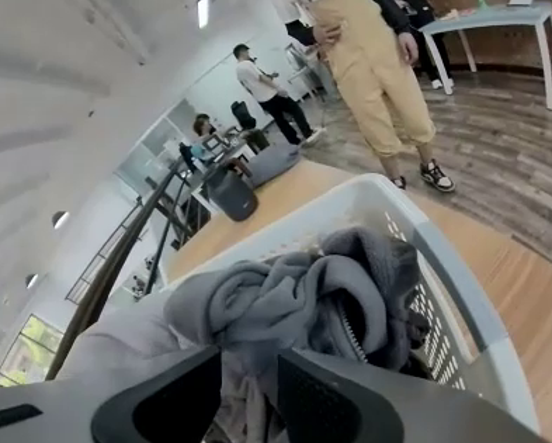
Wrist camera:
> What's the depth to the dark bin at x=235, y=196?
approx. 2.3 feet
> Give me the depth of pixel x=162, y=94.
approx. 15.4 feet
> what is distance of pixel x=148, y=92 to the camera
approx. 14.8 feet
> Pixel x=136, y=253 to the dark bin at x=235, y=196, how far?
approx. 20.9 feet
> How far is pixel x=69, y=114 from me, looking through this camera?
approx. 10.0 feet
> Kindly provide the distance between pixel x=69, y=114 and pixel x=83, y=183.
approx. 7.2 feet
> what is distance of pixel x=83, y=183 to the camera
approx. 14.9 feet
